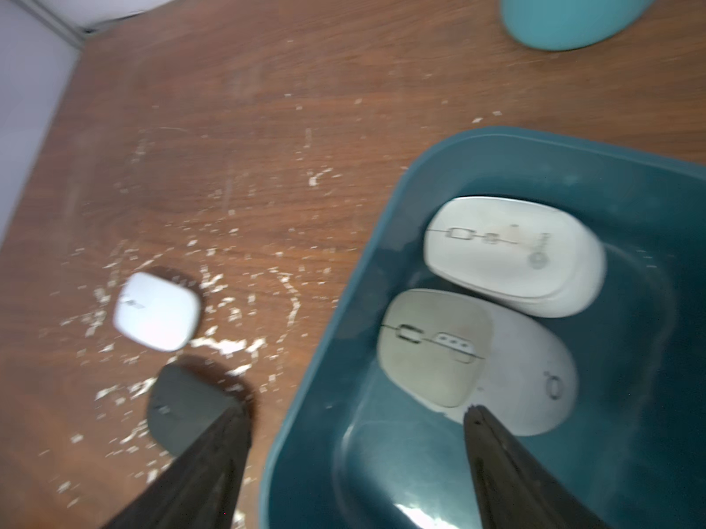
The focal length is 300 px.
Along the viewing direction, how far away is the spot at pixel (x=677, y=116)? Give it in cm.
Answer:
18.1 centimetres
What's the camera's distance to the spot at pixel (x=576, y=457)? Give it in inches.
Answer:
6.3 inches
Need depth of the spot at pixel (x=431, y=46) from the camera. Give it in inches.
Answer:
10.3 inches
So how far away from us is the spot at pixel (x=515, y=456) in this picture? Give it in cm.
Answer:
7.2 centimetres
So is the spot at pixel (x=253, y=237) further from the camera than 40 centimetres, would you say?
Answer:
no
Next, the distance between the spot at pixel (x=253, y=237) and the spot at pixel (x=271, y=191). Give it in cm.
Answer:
4.6 centimetres
